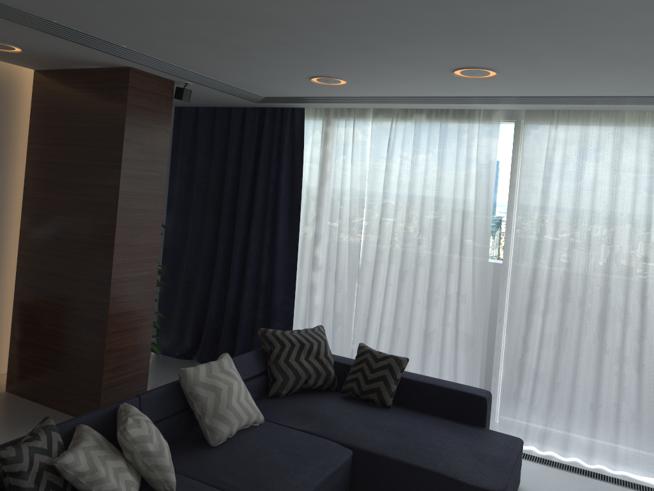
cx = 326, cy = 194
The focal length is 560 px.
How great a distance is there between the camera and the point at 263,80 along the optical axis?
4.09m

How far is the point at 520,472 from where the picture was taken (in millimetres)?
3592

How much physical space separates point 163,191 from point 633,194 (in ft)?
11.4

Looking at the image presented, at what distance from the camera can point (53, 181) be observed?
4.31 meters

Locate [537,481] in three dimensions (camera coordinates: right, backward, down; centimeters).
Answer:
(140, -375, 190)

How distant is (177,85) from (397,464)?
3.23 meters

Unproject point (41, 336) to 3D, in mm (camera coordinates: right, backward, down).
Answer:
(-2178, -4299, 1077)

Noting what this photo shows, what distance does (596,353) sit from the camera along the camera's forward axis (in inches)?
160

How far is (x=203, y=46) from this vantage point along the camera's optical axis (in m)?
3.23

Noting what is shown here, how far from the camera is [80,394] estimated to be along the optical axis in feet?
13.4

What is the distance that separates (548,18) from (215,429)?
2.66 m

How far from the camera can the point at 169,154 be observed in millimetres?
5893

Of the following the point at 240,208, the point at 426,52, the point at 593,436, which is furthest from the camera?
the point at 240,208

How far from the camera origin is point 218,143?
18.4ft

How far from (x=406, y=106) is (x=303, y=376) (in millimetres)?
2264

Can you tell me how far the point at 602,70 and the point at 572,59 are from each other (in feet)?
0.90

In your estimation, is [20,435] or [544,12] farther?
[20,435]

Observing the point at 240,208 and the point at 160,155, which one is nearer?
the point at 160,155

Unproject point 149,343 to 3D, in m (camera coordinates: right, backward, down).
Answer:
(-1.38, -4.38, 1.15)

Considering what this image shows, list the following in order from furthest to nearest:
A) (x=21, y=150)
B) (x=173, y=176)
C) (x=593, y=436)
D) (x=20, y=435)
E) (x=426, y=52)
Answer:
(x=173, y=176)
(x=21, y=150)
(x=593, y=436)
(x=20, y=435)
(x=426, y=52)

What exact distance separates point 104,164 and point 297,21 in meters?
2.16

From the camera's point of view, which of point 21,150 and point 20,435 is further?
point 21,150

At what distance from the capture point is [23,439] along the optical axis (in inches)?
90.8
